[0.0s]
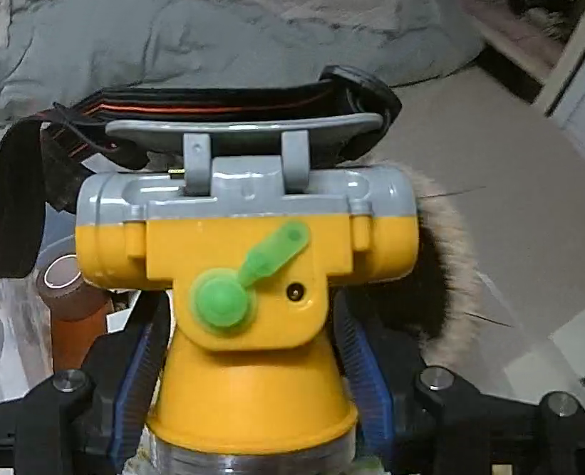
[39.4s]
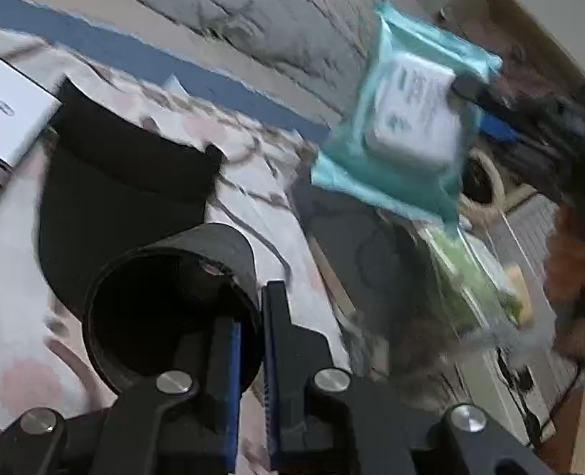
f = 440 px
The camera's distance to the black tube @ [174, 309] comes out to fourteen centimetres.
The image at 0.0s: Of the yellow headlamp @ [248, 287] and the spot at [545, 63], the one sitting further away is the spot at [545, 63].
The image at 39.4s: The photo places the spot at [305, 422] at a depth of eight centimetres.
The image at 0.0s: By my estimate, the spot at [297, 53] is sixty-eight centimetres from the camera.
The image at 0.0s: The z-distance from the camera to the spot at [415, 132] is seventy centimetres.
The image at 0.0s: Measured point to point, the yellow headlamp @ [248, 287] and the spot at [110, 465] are five centimetres apart.
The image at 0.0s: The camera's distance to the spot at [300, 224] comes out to nine centimetres.
